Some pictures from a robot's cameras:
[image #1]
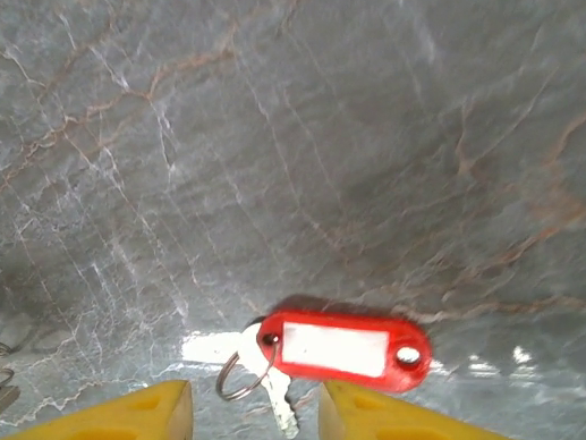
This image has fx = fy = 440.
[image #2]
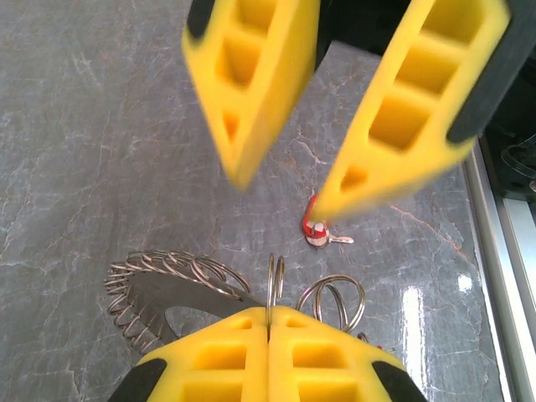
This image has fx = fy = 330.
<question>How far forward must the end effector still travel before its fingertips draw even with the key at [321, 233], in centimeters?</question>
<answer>roughly 17.0 cm</answer>
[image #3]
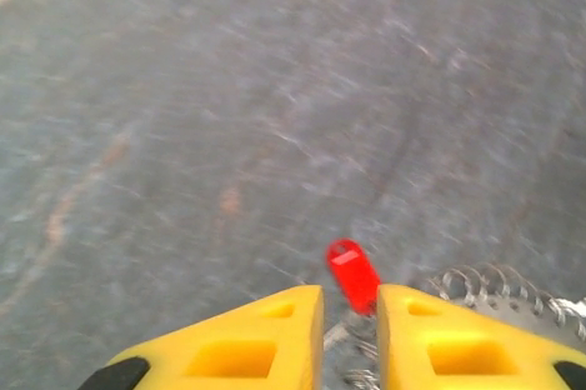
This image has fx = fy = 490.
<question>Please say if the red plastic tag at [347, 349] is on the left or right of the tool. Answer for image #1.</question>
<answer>right</answer>
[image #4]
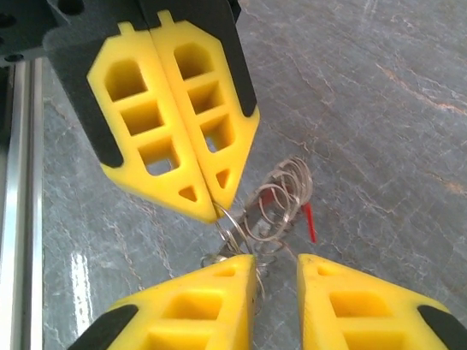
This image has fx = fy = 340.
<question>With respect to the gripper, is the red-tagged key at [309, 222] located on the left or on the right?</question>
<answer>right</answer>
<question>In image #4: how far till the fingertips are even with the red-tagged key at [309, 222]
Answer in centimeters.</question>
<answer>roughly 15.9 cm</answer>
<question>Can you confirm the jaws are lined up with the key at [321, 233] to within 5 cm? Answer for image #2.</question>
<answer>no</answer>
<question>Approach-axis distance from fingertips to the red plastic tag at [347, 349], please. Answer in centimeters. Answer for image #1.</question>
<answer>roughly 2.8 cm</answer>
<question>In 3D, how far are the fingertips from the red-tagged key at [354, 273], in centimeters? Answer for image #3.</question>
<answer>roughly 19.7 cm</answer>
